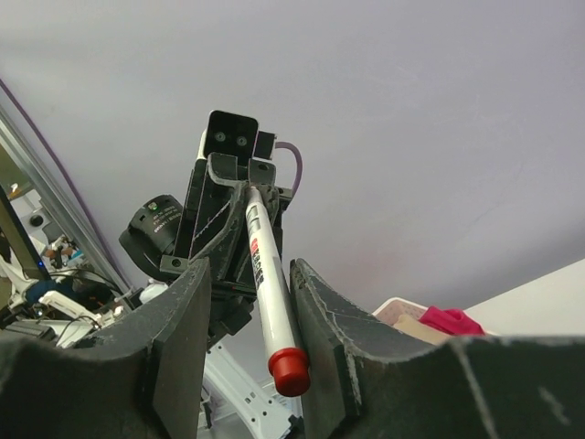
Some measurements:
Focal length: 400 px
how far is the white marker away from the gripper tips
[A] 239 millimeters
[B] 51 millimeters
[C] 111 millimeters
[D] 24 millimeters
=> [B]
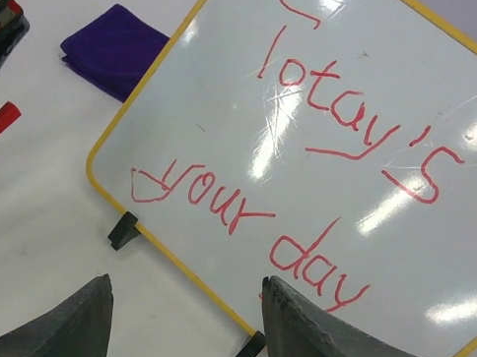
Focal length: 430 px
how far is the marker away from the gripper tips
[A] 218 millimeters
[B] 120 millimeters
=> [A]
